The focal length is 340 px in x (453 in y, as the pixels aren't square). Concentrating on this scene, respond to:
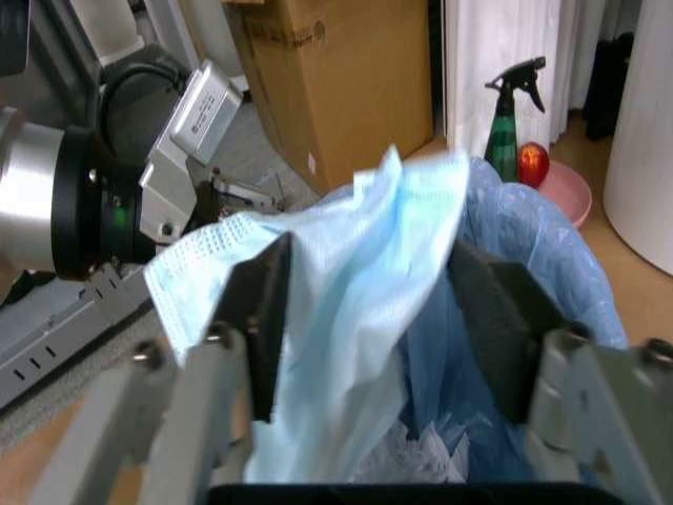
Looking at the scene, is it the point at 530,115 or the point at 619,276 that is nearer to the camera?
the point at 619,276

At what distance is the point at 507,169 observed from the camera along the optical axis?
25.99 inches

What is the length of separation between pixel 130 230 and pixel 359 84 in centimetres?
67.8

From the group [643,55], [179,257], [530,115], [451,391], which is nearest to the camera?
[179,257]

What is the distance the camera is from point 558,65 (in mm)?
711

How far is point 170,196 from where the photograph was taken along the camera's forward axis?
0.197 meters

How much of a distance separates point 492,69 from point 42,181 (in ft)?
2.414

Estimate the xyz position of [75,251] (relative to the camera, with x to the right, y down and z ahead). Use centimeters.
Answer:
(-14.0, -0.1, 18.2)

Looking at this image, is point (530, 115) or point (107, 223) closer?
point (107, 223)

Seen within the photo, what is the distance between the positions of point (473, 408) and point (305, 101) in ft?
1.966

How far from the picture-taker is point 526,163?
0.678m

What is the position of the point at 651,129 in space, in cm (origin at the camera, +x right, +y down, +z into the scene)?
(47.0, -13.7, 49.5)

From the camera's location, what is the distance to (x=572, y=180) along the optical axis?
67.2 cm

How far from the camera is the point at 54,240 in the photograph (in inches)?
7.03

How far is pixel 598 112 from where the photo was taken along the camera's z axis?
795 millimetres

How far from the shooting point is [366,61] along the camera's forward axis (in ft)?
2.527

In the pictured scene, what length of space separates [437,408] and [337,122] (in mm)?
577

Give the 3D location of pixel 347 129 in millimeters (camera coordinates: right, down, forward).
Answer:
(34, -223, 812)

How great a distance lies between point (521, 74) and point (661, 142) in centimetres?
21.0

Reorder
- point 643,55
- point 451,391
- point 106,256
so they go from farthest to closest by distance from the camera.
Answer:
1. point 643,55
2. point 451,391
3. point 106,256

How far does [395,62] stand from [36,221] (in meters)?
0.776

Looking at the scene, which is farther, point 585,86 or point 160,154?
point 585,86

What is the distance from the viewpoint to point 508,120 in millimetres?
623
